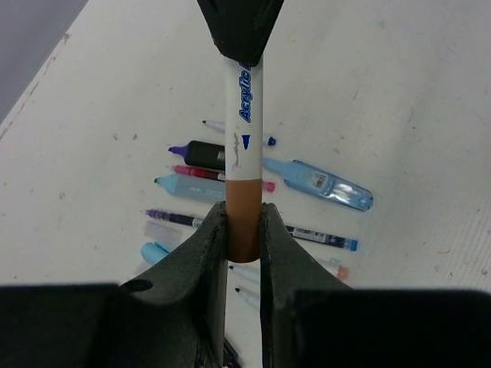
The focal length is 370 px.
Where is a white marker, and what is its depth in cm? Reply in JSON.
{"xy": [253, 299], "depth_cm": 32.5}
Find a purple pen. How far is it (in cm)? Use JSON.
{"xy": [205, 155], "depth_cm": 37.7}
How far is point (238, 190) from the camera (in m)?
0.120
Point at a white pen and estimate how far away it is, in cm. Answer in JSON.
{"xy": [269, 141], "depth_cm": 37.3}
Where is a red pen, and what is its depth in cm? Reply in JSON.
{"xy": [196, 172], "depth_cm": 38.0}
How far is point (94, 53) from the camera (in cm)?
49.2
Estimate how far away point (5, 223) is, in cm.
42.7
